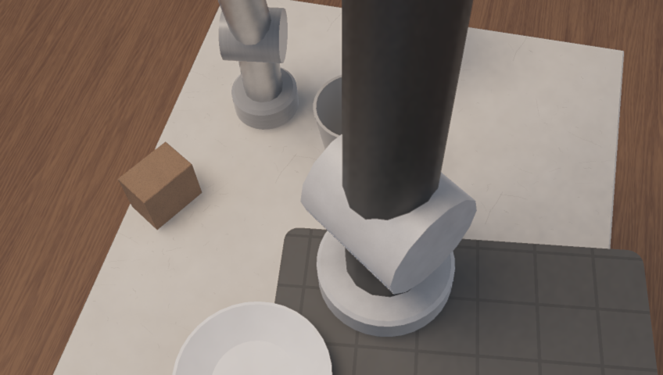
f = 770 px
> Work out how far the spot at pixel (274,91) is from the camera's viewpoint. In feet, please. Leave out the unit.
2.9
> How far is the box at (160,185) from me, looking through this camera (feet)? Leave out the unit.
2.6
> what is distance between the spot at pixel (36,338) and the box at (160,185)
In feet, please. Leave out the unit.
3.0
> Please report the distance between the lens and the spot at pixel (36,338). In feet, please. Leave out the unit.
5.1
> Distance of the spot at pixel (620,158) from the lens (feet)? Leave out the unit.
5.7
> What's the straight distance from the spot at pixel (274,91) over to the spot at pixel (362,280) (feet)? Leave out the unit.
0.9
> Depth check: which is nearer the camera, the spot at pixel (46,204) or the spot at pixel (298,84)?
spot at pixel (298,84)
